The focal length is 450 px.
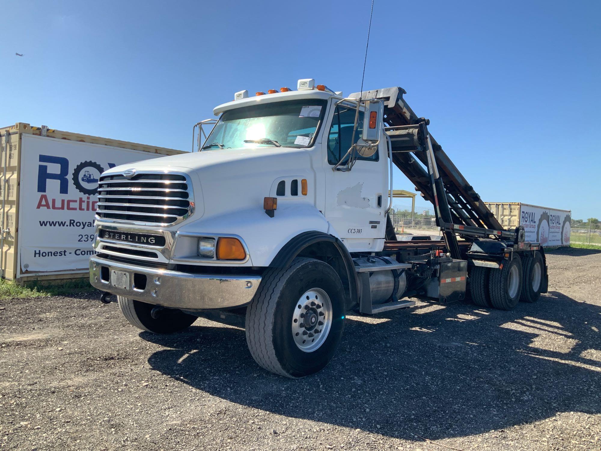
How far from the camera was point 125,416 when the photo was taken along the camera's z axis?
11.6ft

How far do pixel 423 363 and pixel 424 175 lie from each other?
431cm

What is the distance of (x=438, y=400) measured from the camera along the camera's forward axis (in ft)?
13.5

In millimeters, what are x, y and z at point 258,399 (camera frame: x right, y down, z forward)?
(-368, 1523, 3977)

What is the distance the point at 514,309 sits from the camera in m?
8.91

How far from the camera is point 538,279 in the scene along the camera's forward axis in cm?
1002

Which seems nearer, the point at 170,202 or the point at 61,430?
the point at 61,430

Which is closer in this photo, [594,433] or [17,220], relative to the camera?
[594,433]

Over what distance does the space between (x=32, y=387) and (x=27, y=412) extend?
54 centimetres

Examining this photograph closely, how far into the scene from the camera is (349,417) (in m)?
3.69

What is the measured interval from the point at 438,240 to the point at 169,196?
6571 mm

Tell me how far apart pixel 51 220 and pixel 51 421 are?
21.8ft

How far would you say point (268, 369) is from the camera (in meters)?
4.31

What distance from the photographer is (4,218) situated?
891 cm

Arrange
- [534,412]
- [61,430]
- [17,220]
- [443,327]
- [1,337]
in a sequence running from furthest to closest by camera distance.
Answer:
1. [17,220]
2. [443,327]
3. [1,337]
4. [534,412]
5. [61,430]

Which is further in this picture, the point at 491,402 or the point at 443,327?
the point at 443,327

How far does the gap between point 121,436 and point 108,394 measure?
0.82m

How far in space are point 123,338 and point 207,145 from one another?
2.65 meters

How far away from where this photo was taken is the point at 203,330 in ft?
20.1

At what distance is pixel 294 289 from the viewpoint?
4289mm

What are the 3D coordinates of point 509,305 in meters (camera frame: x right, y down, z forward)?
(3.97, 1.51, 8.62)

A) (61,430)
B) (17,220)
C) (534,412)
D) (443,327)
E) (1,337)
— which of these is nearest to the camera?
(61,430)

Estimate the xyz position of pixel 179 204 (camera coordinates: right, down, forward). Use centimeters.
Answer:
(-108, -19, 404)
